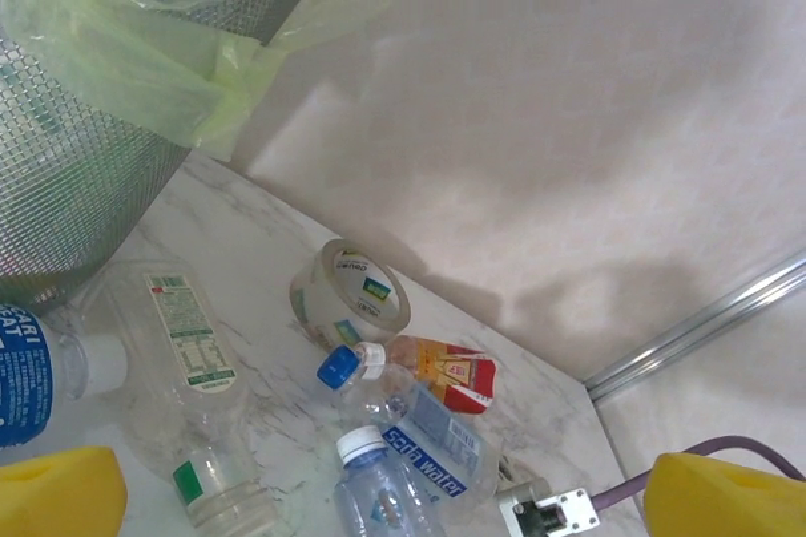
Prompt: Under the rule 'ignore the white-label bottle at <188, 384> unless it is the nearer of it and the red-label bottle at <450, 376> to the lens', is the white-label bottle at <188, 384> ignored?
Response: no

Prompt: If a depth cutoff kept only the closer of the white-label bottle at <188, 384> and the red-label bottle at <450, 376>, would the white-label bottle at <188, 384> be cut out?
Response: no

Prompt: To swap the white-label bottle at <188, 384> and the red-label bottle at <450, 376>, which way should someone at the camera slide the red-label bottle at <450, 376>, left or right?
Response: left

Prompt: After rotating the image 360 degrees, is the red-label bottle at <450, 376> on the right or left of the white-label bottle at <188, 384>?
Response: right

